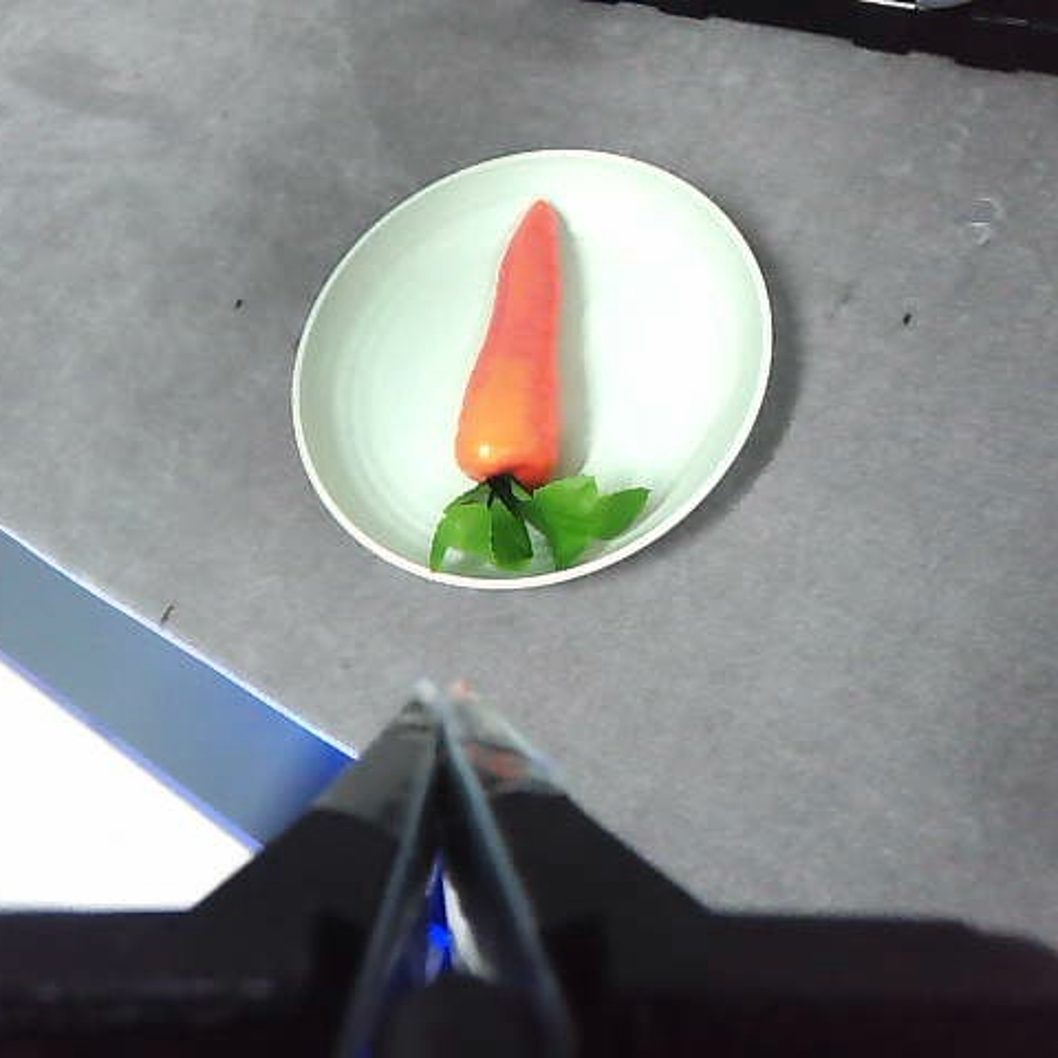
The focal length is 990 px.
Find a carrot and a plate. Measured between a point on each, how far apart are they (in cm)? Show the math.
Carrot: pixel (510, 424), depth: about 38.3 cm
Plate: pixel (668, 320), depth: about 41.8 cm
Offset across the image: about 8.3 cm
Depth offset = 41.8 - 38.3 = 3.5 cm
Distance = sqrt(offset across the image^2 + depth offset^2) = sqrt(8.3^2 + 3.5^2) = 9.0 cm
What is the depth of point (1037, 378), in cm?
36.9
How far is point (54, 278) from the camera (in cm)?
53.8
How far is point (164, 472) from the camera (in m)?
0.472
